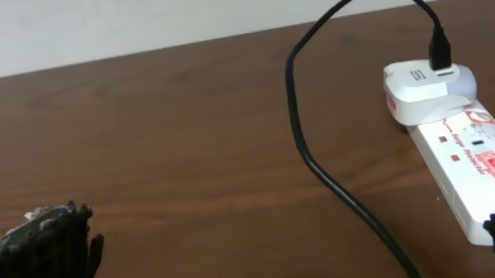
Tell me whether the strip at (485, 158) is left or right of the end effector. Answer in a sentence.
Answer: Compared with the jaws, the strip at (485, 158) is off to the right.
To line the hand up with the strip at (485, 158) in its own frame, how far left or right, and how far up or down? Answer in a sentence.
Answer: The sideways and vertical offset from the gripper's axis to the strip at (485, 158) is 14.5 centimeters right and 9.6 centimeters down.
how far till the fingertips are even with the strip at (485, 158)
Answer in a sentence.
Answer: The approach-axis offset between the TCP and the strip at (485, 158) is 17.5 centimeters.
